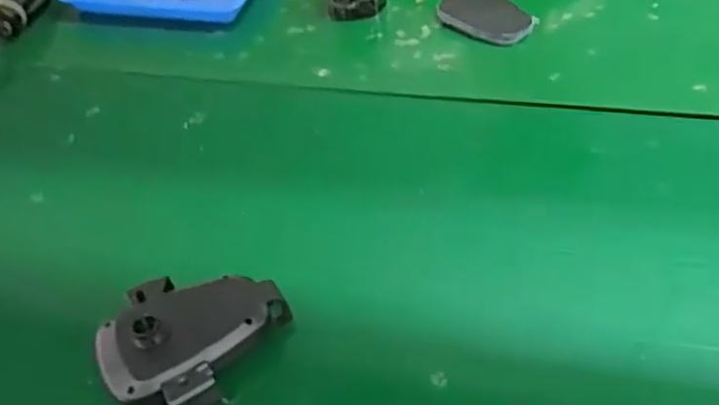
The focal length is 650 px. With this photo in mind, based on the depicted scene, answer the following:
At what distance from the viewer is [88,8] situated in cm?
79.0

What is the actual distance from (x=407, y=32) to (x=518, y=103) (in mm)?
171

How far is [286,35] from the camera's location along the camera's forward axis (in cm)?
71.1

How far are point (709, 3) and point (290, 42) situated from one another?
449 millimetres

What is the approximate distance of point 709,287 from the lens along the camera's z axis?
0.54 m

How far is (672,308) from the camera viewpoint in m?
0.55

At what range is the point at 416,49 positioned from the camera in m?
0.66

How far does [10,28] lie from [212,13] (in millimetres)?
214

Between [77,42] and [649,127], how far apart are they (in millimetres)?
613

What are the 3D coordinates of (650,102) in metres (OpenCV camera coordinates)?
(0.264, -0.091, 0.566)

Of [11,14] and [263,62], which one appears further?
[11,14]

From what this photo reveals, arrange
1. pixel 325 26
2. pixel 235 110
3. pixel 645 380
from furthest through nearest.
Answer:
pixel 325 26, pixel 235 110, pixel 645 380

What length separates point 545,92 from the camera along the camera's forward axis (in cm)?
58.7

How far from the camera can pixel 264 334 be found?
449 millimetres

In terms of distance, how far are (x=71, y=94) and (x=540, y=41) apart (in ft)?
1.48

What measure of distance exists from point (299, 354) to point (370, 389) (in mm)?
67

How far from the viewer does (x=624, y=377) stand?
1.780 ft

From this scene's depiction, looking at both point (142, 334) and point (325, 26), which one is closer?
point (142, 334)

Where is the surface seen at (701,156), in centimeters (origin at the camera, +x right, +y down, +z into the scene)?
(29.9, -4.0, 54.2)

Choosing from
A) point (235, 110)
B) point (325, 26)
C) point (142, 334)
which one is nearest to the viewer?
point (142, 334)

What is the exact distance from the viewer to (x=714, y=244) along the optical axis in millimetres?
542

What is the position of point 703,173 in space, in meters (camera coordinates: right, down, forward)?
(0.302, -0.025, 0.543)

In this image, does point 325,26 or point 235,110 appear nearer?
point 235,110
